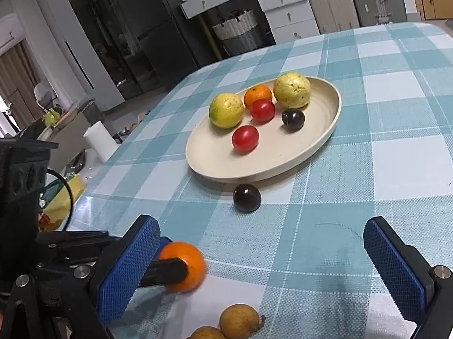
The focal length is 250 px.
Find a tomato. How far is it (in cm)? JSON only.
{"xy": [246, 136], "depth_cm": 27.2}
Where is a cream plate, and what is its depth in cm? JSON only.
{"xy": [280, 150], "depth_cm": 26.9}
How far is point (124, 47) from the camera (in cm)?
221.4
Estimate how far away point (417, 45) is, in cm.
35.3
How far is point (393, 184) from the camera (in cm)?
18.4
